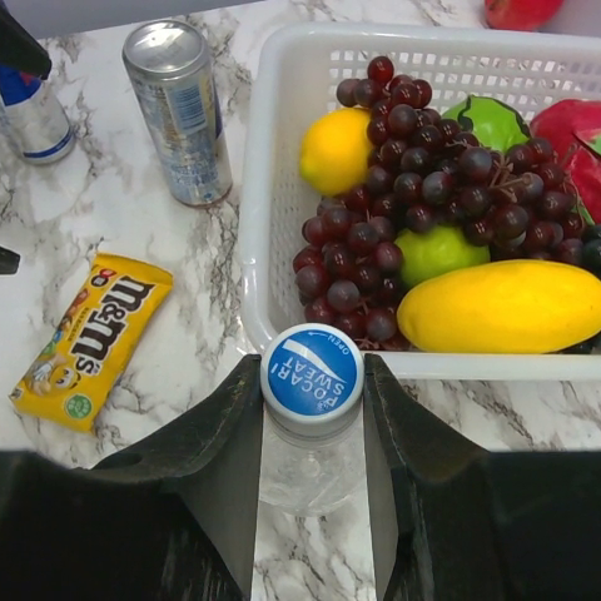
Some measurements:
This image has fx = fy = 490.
[request] For an observer way out past the bottle located at 311,369 and the yellow candy packet located at 65,387, facing the camera, which would be the background object, the bottle located at 311,369 or the yellow candy packet located at 65,387?
[reply] the bottle
[request] Which half of the photo would you search to find the yellow candy packet located at 65,387, right or left?
[reply] left
[request] To look directly at the yellow candy packet located at 65,387, should a person sharing the camera's viewpoint turn left or right?
[reply] left
